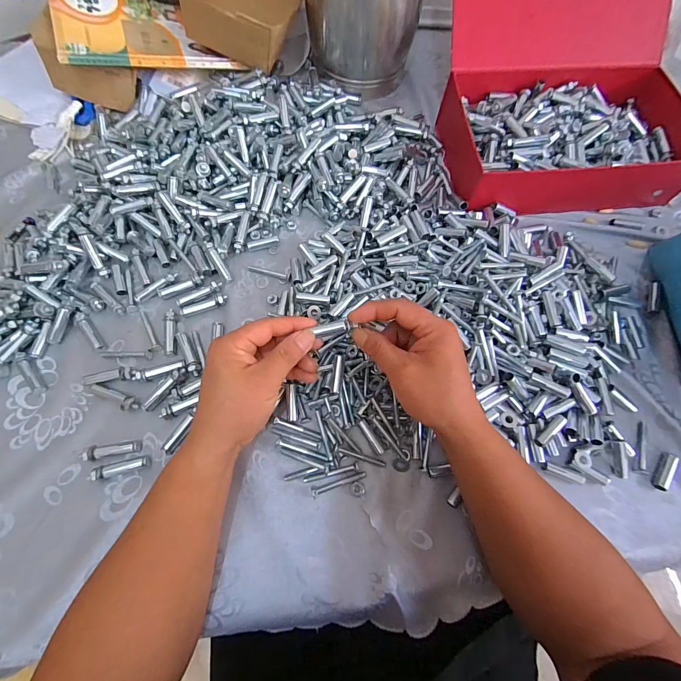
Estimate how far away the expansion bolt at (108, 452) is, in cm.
34.7
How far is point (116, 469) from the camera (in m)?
0.337
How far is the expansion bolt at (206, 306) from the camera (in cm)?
40.5
